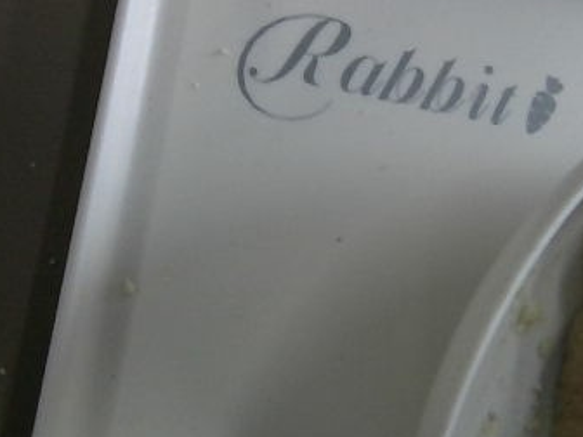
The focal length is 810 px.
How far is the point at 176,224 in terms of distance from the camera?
0.189 metres

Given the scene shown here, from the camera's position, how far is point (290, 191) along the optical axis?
0.645ft

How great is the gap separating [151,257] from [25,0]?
6.5cm

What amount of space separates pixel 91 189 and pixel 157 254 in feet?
0.069

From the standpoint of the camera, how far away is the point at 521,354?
0.570 feet

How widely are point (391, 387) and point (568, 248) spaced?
56 mm

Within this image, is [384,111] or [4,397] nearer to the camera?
[4,397]

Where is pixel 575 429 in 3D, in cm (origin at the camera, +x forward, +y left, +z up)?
(17.0, -6.0, -4.4)

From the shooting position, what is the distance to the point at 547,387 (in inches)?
6.93

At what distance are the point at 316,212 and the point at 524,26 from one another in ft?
0.258

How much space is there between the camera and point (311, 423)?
196 mm

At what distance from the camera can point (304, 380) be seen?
0.196 m

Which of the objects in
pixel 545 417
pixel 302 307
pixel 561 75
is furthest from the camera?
pixel 561 75

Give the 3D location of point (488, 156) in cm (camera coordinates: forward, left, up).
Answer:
(21.1, -5.2, 1.6)

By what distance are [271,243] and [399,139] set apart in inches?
1.68

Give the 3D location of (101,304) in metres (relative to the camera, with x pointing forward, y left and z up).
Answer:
(0.183, 0.042, -0.019)

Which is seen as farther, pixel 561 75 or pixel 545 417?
pixel 561 75

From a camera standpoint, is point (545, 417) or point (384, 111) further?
point (384, 111)

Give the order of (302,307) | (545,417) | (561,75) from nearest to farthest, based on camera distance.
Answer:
(545,417) → (302,307) → (561,75)

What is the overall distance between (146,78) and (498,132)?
9.3cm

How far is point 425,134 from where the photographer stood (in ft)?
0.677

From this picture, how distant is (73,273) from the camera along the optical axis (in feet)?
0.589

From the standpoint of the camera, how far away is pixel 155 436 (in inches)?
7.36
